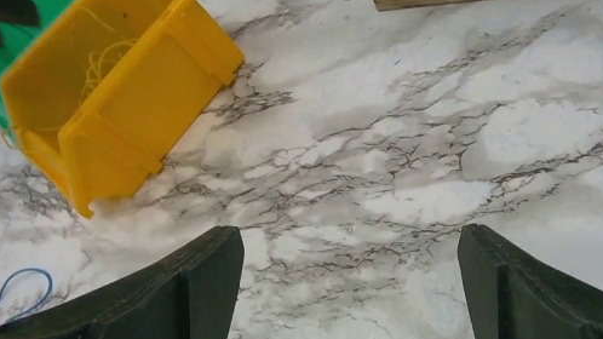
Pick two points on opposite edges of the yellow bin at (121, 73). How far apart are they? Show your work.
True size: about 13.5 cm
Edges: (58, 18), (180, 136)
Apparent size = sqrt((180 - 58)^2 + (136 - 18)^2) = 170 px
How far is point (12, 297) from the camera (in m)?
0.361
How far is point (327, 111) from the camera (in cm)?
33.5
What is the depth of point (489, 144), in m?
0.277
